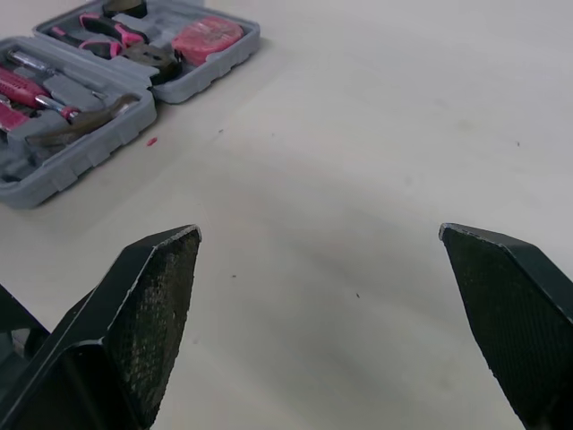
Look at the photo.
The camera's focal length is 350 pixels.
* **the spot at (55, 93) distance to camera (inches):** 10.6
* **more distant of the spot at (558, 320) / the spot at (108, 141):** spot at (108, 141)
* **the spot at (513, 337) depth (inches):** 2.7
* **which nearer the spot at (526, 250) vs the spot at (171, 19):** spot at (526, 250)
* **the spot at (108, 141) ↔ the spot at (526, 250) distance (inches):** 9.6
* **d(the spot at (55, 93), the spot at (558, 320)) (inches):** 12.9
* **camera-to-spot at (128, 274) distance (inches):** 2.6
